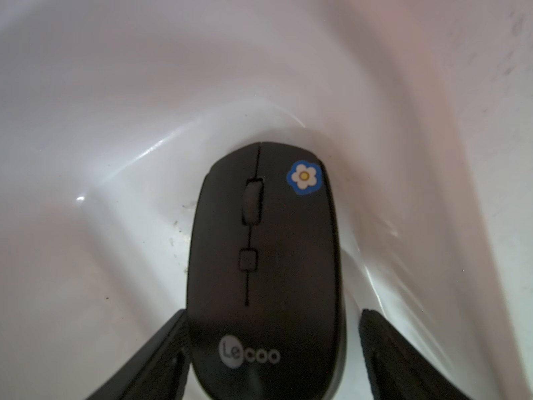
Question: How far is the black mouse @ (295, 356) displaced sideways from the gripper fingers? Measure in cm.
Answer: 0.6 centimetres to the right

